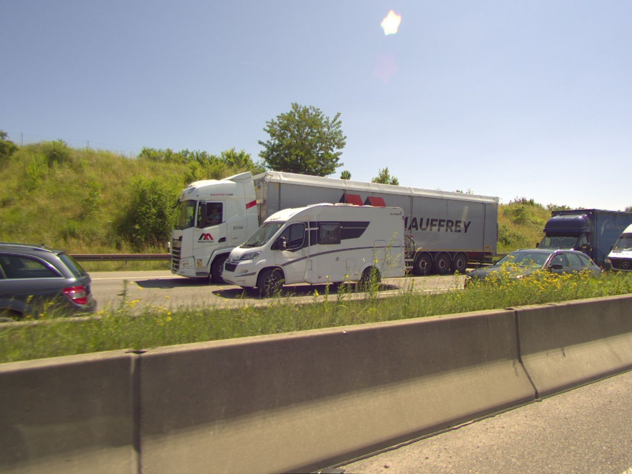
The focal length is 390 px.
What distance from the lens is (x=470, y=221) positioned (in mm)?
20211

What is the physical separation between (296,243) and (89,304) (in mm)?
7892

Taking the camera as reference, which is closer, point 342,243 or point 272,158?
point 342,243

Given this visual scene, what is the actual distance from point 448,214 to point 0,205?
2434cm

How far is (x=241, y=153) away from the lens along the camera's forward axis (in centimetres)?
4057

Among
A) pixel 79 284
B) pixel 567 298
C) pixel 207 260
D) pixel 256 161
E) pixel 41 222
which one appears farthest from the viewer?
pixel 256 161

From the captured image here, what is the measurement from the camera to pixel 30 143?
92.6 ft

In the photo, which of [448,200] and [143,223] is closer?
[448,200]

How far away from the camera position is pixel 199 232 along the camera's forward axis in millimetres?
13232

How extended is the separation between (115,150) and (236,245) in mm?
23526

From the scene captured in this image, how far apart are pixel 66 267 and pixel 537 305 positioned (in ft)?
19.7

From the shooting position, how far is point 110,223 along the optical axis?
23.3 metres

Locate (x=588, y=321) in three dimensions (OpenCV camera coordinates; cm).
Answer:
(329, 98, 465)

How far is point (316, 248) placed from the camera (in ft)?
37.8

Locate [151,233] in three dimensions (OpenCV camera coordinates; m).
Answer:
(-9.55, -0.20, 22.69)

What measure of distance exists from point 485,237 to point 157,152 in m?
29.3

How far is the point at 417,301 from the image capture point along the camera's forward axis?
4.38 metres

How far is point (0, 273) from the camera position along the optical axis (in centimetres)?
620

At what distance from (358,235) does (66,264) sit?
8369 mm

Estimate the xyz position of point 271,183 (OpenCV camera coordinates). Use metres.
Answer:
(-1.66, -1.90, 14.52)

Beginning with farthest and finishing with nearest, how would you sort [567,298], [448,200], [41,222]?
[41,222] > [448,200] > [567,298]

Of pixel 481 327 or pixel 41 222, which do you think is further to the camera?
pixel 41 222

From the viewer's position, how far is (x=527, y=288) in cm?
439
